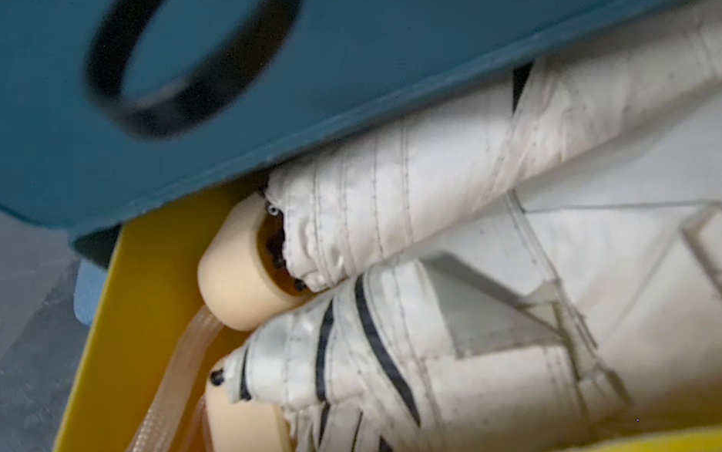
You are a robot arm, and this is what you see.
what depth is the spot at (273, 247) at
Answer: roughly 15 centimetres
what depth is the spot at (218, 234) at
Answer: roughly 16 centimetres
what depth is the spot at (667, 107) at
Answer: roughly 9 centimetres
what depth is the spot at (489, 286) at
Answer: roughly 9 centimetres
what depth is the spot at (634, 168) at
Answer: roughly 8 centimetres
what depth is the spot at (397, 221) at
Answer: roughly 12 centimetres
